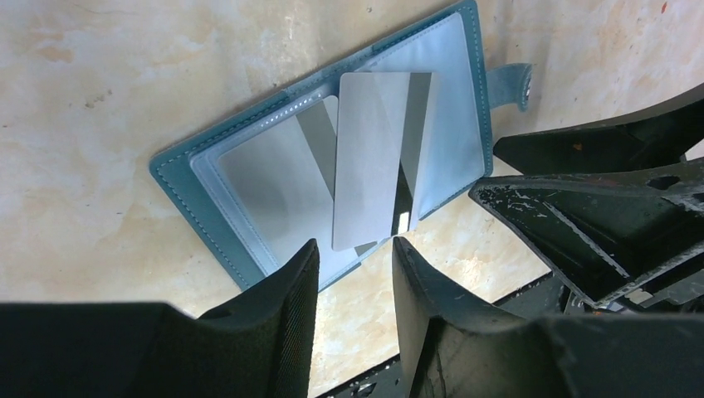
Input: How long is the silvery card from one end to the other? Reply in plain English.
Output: I make the silvery card about 8.5 centimetres.
